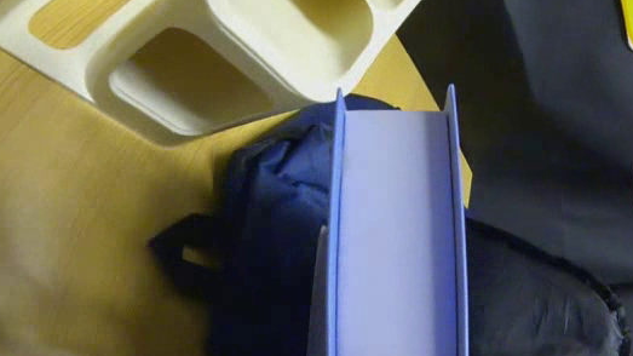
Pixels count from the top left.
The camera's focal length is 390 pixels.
So how far away from us is the book at (393, 329) in this picture? 93 mm.
I'd like to know the distance between the book at (393, 329) and the schoolbag at (260, 269). 187 mm.
How far does the spot at pixel (245, 270) sit from the spot at pixel (404, 119)? 189 mm.
How far does the spot at pixel (404, 119) lie from the point of view of this shot? 122 mm.
between the spot at pixel (626, 188) and the spot at pixel (245, 270) which is further from camera The spot at pixel (626, 188).
